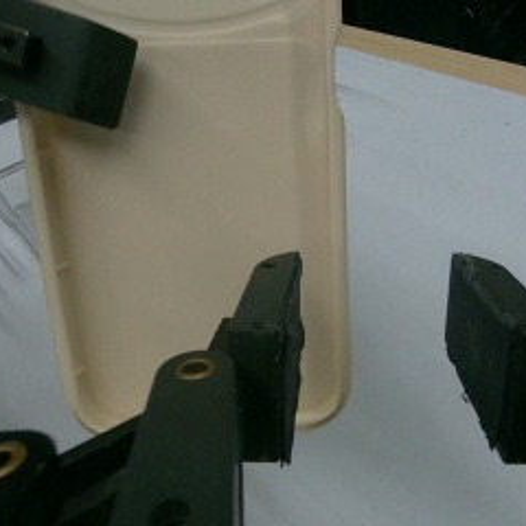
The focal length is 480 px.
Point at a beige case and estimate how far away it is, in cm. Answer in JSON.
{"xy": [185, 193], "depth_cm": 13.0}
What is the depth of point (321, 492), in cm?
18.4
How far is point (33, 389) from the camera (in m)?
0.23
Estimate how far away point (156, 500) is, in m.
0.04
